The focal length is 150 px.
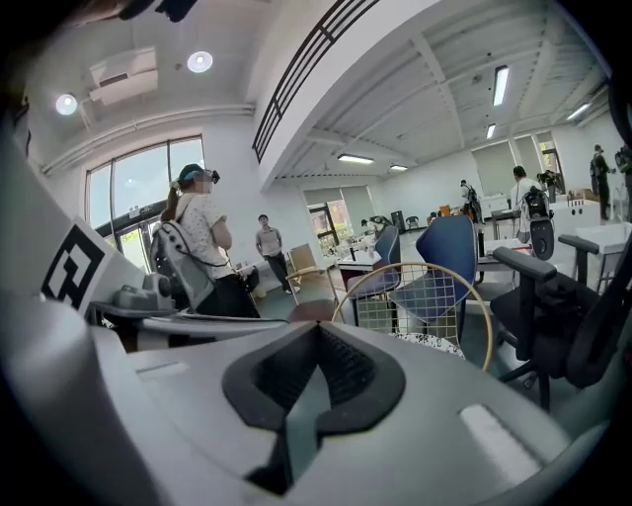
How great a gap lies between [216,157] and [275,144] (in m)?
1.82

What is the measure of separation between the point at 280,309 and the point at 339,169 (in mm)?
4078

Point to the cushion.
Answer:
[432, 343]

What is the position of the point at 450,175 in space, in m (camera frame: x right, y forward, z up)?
(4.152, 3.504, 2.367)

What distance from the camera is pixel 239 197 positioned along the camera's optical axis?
121.78 inches

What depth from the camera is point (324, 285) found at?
8.697ft

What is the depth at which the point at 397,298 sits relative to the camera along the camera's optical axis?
810mm

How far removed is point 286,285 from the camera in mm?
2612

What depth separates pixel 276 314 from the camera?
2.00m

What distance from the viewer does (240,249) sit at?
312.4 centimetres

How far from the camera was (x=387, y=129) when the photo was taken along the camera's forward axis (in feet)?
7.80

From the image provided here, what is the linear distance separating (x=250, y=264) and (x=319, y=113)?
293.5cm

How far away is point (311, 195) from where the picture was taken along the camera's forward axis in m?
4.29

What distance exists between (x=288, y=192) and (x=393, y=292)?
3609 mm

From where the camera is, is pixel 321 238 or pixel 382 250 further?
pixel 321 238

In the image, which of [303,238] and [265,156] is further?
[303,238]

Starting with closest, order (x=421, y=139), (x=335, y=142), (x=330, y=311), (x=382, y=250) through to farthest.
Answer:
(x=330, y=311) < (x=382, y=250) < (x=335, y=142) < (x=421, y=139)

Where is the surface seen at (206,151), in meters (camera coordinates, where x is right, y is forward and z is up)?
(-2.631, 2.626, 2.312)
